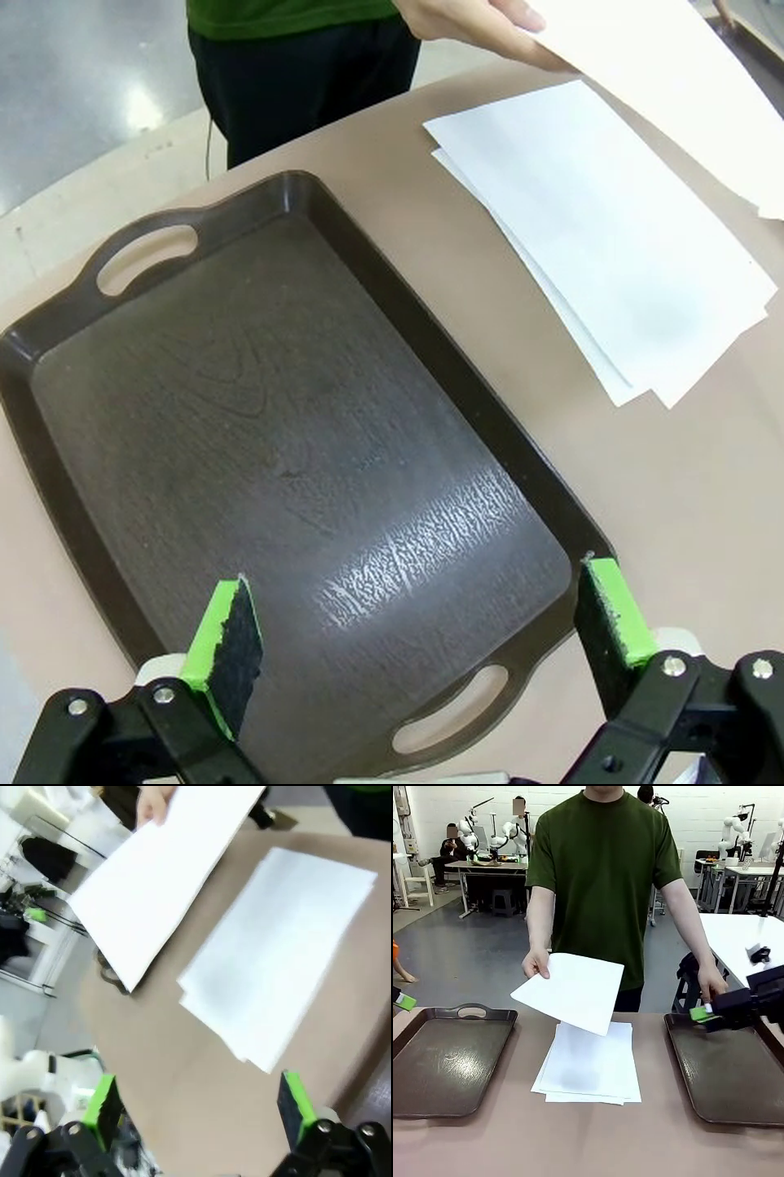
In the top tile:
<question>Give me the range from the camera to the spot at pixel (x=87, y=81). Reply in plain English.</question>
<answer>Relative to the camera, the spot at pixel (x=87, y=81) sits at a depth of 161.3 cm.</answer>
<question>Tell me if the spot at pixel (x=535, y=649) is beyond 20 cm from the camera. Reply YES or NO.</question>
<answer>YES</answer>
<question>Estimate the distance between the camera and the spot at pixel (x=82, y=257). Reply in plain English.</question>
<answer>The depth of the spot at pixel (x=82, y=257) is 41.3 cm.</answer>
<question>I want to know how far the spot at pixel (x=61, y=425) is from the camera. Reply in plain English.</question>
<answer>From the lens, the spot at pixel (x=61, y=425) is about 37.0 cm away.</answer>
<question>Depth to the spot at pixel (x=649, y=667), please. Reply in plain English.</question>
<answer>In camera coordinates, the spot at pixel (x=649, y=667) has a depth of 8.9 cm.</answer>
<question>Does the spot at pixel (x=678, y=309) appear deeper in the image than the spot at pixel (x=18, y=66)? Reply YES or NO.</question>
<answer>NO</answer>
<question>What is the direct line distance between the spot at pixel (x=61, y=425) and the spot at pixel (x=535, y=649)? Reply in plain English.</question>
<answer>The spot at pixel (x=535, y=649) lies at a distance from the spot at pixel (x=61, y=425) of about 35.3 cm.</answer>
